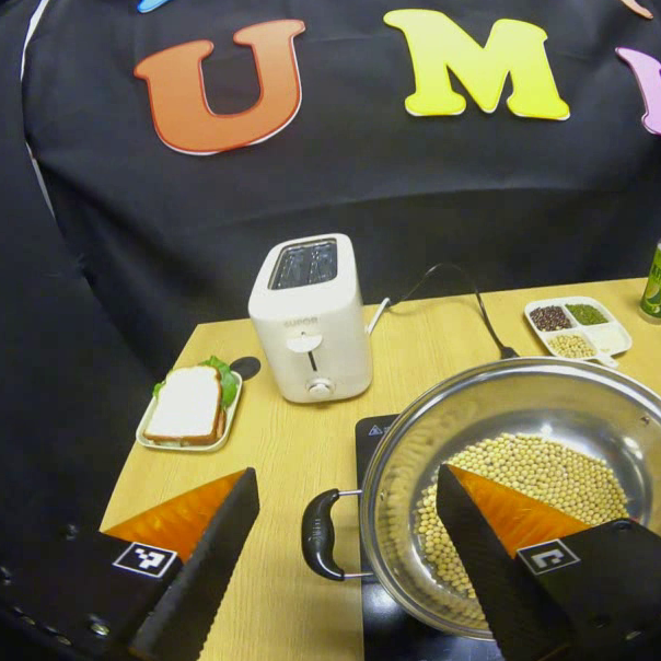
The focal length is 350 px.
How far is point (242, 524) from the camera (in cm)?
11.2
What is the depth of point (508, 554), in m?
0.072
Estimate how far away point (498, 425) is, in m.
0.285
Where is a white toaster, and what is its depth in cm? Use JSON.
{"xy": [304, 299], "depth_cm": 35.0}
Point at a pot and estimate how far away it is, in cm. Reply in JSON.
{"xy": [567, 401], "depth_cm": 26.8}
